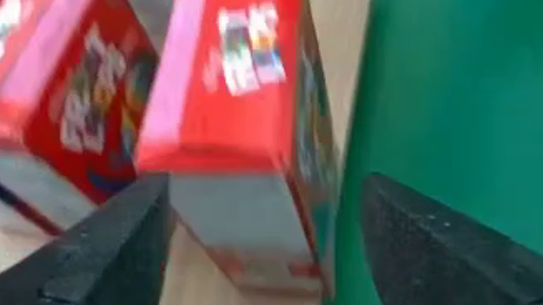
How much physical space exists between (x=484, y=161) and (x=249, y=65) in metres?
0.20

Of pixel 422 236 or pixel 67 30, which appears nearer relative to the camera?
pixel 422 236

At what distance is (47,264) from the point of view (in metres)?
0.07

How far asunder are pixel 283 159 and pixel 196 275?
130mm

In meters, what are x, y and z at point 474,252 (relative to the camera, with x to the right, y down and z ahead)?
(0.027, 0.013, 0.076)

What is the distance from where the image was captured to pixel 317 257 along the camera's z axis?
19.9 cm

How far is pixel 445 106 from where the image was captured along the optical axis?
32.1 centimetres

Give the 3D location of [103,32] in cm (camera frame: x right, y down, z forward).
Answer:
(-6.1, -4.4, 18.9)

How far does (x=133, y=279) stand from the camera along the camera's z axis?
0.08m

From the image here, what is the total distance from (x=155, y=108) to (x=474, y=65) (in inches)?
9.54

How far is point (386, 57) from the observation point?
13.65 inches

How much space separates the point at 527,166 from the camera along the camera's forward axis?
0.29 metres

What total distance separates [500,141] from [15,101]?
0.820 ft

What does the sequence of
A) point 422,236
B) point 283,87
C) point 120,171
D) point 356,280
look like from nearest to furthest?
point 422,236 → point 283,87 → point 120,171 → point 356,280

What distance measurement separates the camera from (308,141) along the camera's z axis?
168mm

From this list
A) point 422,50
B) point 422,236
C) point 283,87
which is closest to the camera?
point 422,236

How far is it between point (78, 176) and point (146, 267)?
109 mm

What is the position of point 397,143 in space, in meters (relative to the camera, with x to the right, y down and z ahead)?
(0.071, -0.006, 0.316)

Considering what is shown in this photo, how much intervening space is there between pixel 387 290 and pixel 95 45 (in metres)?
0.13

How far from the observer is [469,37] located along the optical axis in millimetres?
342

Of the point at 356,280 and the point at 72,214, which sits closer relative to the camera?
the point at 72,214

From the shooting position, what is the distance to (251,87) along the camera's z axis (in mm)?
145
